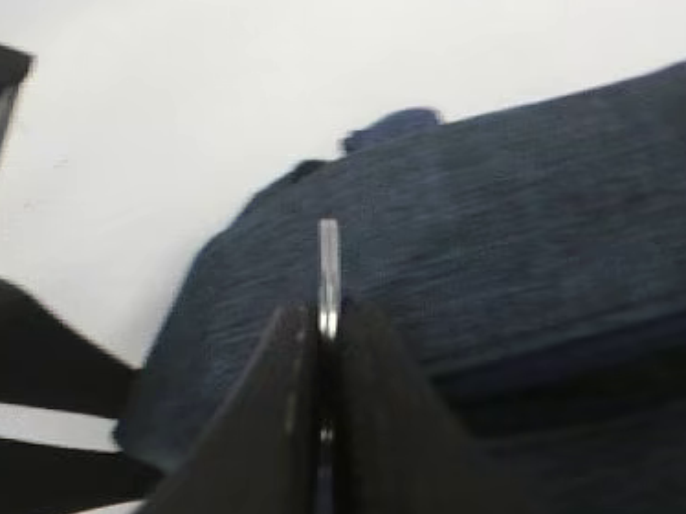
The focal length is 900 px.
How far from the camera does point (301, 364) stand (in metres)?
0.10

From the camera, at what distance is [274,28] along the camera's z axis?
44.9 cm

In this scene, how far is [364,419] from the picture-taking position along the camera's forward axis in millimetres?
91

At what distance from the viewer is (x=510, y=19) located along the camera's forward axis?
1.449 feet

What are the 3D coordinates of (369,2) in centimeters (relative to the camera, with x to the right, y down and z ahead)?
(1.4, -13.1, 45.4)

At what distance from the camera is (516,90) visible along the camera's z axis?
41.8 cm

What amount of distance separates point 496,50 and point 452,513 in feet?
1.25

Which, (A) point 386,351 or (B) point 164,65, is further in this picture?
(B) point 164,65

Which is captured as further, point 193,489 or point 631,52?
point 631,52

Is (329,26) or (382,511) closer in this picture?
(382,511)

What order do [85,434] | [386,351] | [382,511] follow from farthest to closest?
1. [85,434]
2. [386,351]
3. [382,511]

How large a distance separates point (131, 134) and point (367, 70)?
11.7cm

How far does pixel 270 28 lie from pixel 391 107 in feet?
0.27

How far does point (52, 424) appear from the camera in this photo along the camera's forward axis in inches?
13.80

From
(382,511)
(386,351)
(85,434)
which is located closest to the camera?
(382,511)

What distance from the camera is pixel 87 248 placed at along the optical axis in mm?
389

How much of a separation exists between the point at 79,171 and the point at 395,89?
5.97 inches

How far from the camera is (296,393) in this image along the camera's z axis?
9.4 centimetres

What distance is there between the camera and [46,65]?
445 mm

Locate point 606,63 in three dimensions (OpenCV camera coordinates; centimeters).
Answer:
(12.5, -9.2, 42.4)

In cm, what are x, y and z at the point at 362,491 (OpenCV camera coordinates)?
(0.2, 2.0, 8.0)

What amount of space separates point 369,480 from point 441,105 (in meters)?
0.35
